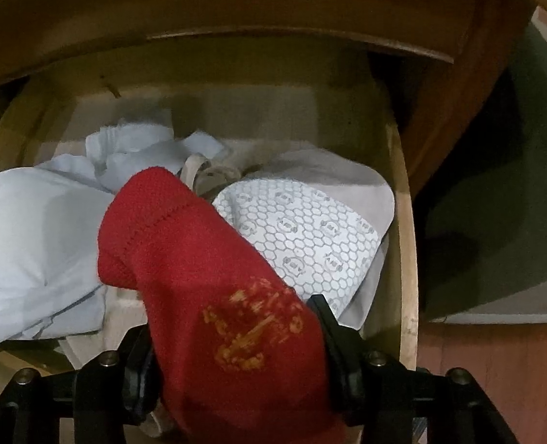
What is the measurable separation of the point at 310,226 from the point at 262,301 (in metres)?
0.066

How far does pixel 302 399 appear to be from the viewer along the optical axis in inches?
3.07

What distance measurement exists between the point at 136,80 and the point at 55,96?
117 millimetres

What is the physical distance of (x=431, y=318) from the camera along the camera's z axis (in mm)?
348

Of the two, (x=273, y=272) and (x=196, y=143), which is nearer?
(x=273, y=272)

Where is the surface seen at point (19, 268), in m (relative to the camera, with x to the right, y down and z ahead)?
(-0.150, 0.028, 0.129)

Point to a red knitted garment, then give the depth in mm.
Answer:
[204, 283], 89 mm

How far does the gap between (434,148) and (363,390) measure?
163 mm

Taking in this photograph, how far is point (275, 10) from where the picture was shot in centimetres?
10.7

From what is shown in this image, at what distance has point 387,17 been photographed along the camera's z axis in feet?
0.335

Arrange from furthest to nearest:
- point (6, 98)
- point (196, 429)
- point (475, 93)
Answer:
1. point (6, 98)
2. point (475, 93)
3. point (196, 429)

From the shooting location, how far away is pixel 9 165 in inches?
8.56

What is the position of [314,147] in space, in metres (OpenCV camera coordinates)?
(0.037, -0.065, 0.256)

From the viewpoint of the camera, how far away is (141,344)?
80mm

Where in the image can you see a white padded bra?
(15, 254)

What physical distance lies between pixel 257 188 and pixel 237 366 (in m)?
0.102

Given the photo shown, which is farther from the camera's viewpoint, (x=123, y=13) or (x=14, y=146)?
(x=14, y=146)

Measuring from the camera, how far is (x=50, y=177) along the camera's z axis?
0.536 feet

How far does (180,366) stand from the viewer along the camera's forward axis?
7.6cm

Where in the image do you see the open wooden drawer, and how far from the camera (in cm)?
(401, 243), 15.3 cm
